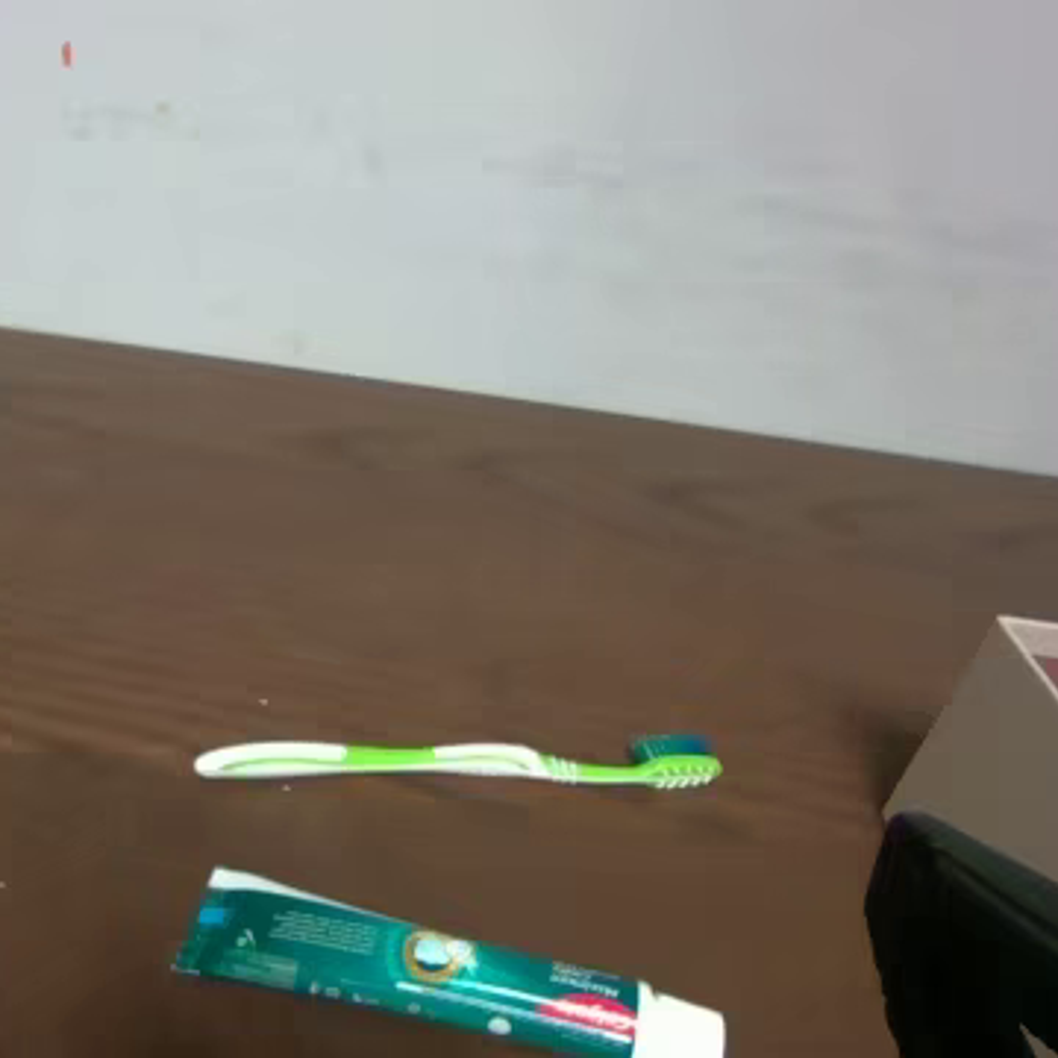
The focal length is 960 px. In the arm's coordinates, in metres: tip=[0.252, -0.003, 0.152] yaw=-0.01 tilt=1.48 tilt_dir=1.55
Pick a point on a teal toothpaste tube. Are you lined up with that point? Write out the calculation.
Teal toothpaste tube: pixel (448, 965)
Spot straight below the gripper: below the image
Gap right in the image ~ 0.037 m
Gap up in the image ~ 0.091 m
Image right, in the arm's axes = (cos(yaw), sin(yaw)) = (cos(-0.01), sin(-0.01)) = (1.000, -0.010)
Image up, in the arm's axes = (-sin(yaw), cos(yaw)) = (0.010, 1.000)
Move = gap right * image right + gap up * image up = 0.037 * (1.000, -0.010) + 0.091 * (0.010, 1.000) = (0.038, 0.091) m
New position = tip + move = (0.252, -0.003) + (0.038, 0.091) = (0.290, 0.088) m
Length of the move = sqrt(0.038**2 + 0.091**2) = 0.099 m
Lined up (within 0.02 m)? 0.099 >= 0.02, so no
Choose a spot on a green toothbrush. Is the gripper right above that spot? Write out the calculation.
Green toothbrush: pixel (471, 759)
Spot straight below the gripper: below the image
Gap right in the image ~ 0.051 m
Gap up in the image ~ 0.183 m
Image right, in the arm's axes = (cos(yaw), sin(yaw)) = (cos(-0.01), sin(-0.01)) = (1.000, -0.010)
Image up, in the arm's axes = (-sin(yaw), cos(yaw)) = (0.010, 1.000)
Move = gap right * image right + gap up * image up = 0.051 * (1.000, -0.010) + 0.183 * (0.010, 1.000) = (0.053, 0.182) m
New position = tip + move = (0.252, -0.003) + (0.053, 0.182) = (0.305, 0.179) m
Length of the move = sqrt(0.053**2 + 0.182**2) = 0.190 m
Lined up (within 0.02 m)? 0.190 >= 0.02, so no
